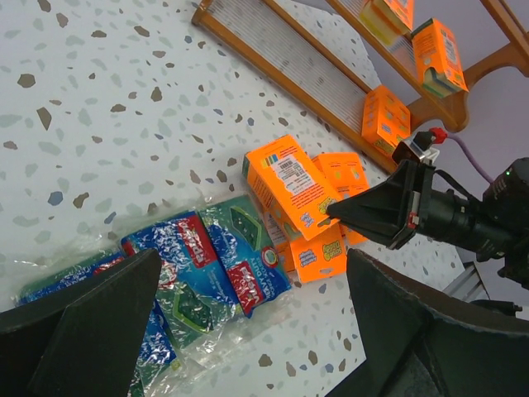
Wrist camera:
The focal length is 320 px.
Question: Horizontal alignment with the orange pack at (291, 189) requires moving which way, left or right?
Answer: right

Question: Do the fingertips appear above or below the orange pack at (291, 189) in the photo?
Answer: below

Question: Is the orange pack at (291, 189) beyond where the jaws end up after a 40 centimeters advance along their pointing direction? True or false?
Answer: false

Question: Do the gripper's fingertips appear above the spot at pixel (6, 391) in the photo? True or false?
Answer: true

